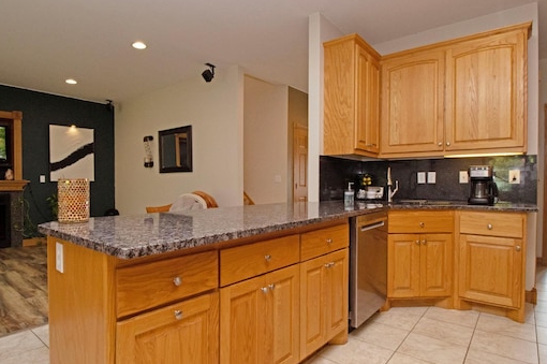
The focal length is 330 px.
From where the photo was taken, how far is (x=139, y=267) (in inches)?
41.4

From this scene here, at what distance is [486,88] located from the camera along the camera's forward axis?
3.01 metres

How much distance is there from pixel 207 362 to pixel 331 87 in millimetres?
2536

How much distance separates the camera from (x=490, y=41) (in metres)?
2.99

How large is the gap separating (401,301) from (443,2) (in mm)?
2590

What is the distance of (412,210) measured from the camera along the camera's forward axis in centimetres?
286

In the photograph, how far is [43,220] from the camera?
569cm

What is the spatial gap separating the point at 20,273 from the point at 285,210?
356cm

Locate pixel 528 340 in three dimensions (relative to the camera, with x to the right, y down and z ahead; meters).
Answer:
(1.74, 1.09, 2.36)

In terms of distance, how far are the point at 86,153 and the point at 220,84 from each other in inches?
128

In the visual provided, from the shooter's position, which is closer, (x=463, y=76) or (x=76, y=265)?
(x=76, y=265)

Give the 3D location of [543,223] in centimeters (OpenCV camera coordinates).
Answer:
(337, 53, 439)

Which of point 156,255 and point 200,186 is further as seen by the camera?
point 200,186

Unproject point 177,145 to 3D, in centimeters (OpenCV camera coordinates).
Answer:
(-156, -58, 534)

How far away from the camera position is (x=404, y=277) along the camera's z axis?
9.39ft

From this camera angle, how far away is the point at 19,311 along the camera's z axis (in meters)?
2.65

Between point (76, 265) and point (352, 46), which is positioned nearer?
point (76, 265)

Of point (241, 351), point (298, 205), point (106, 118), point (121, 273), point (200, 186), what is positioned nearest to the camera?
point (121, 273)

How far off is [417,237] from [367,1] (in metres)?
2.04

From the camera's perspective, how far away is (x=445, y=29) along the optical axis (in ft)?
11.3

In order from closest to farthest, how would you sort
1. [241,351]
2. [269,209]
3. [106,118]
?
[241,351], [269,209], [106,118]

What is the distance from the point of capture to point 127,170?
6.38 metres

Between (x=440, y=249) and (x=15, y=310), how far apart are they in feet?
11.8
